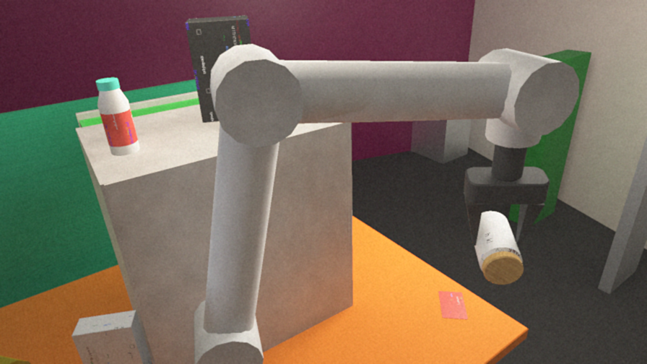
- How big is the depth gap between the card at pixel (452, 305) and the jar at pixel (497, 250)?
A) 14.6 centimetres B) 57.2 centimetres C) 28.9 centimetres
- C
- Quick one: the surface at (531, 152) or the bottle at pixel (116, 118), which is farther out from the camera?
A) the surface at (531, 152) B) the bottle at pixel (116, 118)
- A
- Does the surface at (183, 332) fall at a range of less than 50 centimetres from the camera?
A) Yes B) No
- B
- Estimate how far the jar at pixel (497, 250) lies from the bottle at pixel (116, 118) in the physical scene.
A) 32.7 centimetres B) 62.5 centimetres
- B
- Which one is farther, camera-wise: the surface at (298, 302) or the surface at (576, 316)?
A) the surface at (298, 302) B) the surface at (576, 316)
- B
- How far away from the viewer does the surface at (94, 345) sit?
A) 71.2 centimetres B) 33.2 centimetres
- A
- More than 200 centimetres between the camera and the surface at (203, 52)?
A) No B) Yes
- A
